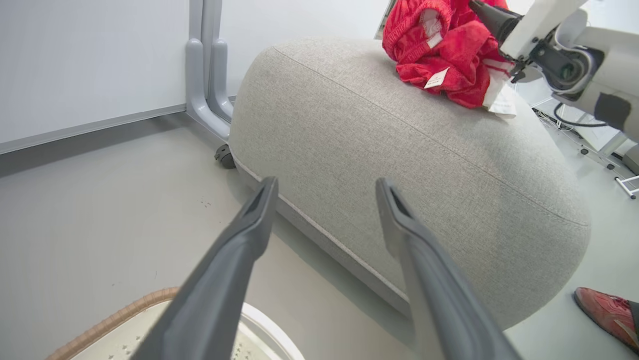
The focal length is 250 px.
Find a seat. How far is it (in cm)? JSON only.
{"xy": [399, 165], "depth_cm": 30.4}
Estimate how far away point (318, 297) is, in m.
0.440
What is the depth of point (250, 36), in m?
0.667
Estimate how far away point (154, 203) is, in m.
0.470
